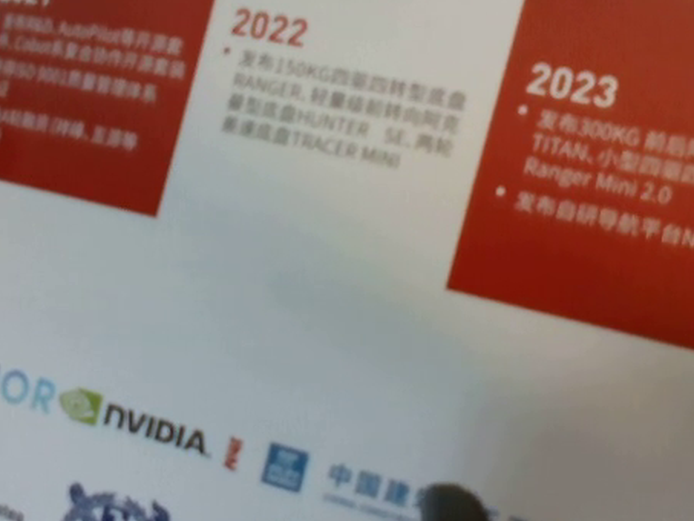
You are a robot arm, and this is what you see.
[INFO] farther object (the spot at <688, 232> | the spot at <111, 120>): the spot at <111, 120>
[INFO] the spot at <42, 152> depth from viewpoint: 0.15 m
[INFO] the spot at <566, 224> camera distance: 0.13 m
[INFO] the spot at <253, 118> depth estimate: 0.14 m
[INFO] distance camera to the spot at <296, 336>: 0.14 m
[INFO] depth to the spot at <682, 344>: 0.13 m
